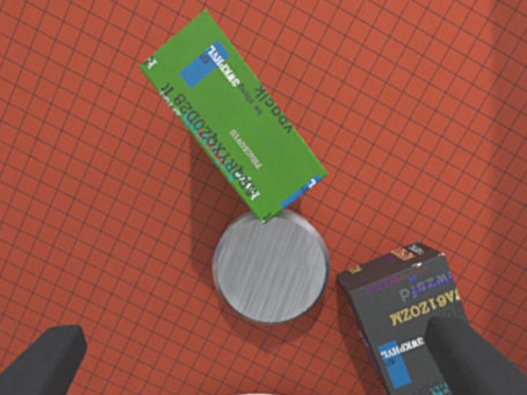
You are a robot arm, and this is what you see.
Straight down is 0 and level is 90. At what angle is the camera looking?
4°
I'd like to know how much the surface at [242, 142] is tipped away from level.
0°
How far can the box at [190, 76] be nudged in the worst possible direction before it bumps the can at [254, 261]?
0.4cm
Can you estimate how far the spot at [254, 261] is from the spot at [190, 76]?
14.4cm
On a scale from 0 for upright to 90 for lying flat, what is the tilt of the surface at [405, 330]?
90°
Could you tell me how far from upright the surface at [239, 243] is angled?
90°
